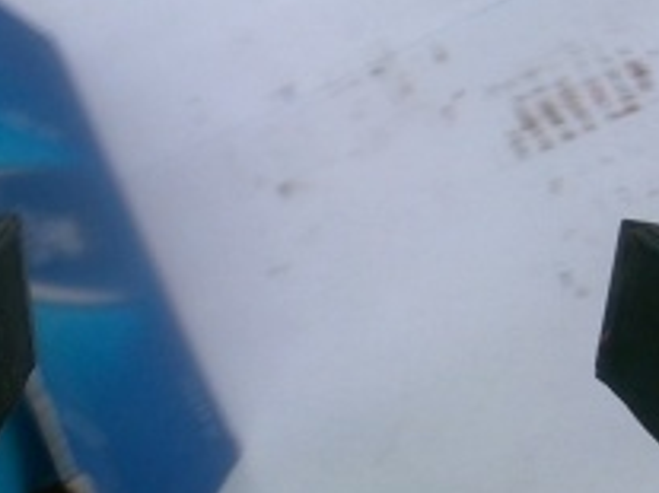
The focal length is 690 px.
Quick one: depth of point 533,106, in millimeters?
~352 mm

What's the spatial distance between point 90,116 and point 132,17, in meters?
~0.058 m

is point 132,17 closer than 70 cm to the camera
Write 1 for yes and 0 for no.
1

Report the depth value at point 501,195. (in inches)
~13.9 in

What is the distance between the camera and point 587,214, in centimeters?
~35.4 cm

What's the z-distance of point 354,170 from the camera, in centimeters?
~35.6 cm

